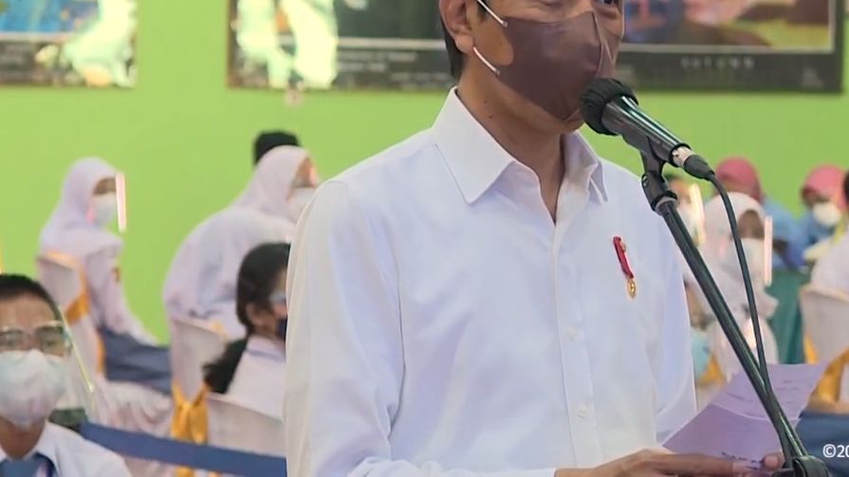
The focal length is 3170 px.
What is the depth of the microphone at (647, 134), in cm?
284.5
